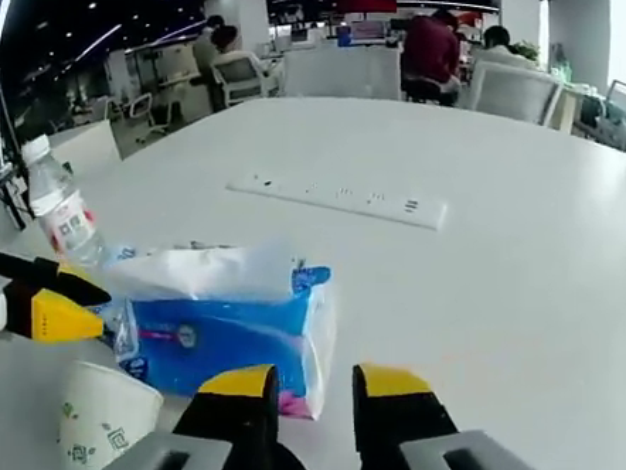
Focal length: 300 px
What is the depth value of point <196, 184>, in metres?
Around 0.464 m.
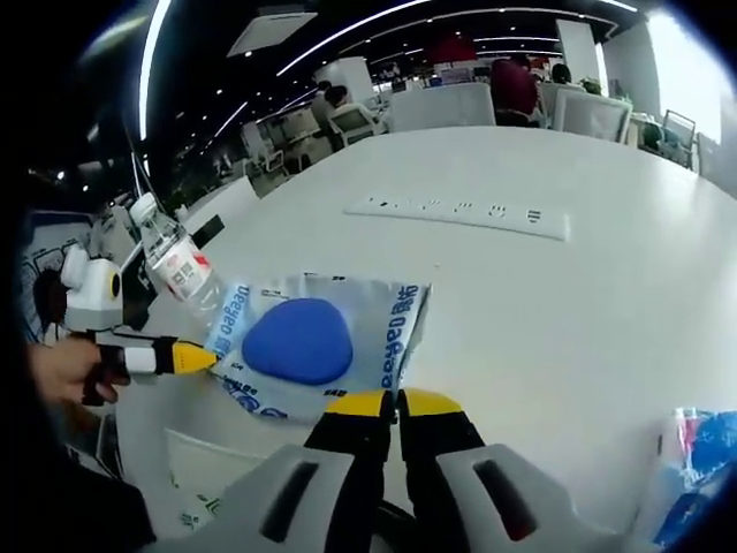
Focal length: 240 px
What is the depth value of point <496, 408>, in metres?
Around 0.124 m.
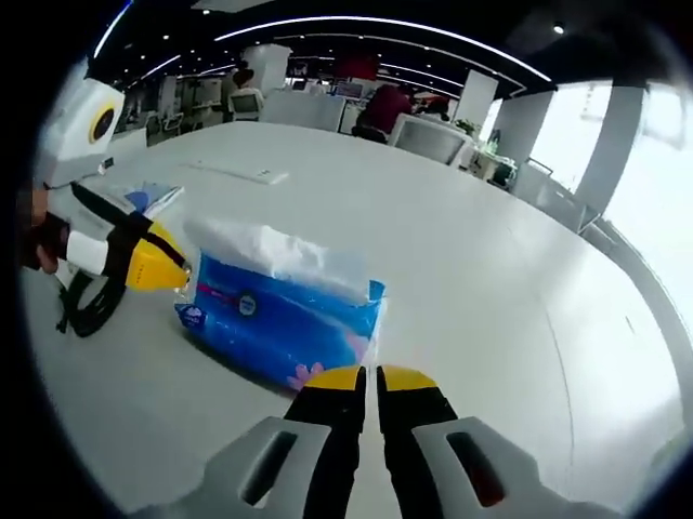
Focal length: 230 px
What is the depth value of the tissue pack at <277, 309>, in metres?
Around 0.125 m.
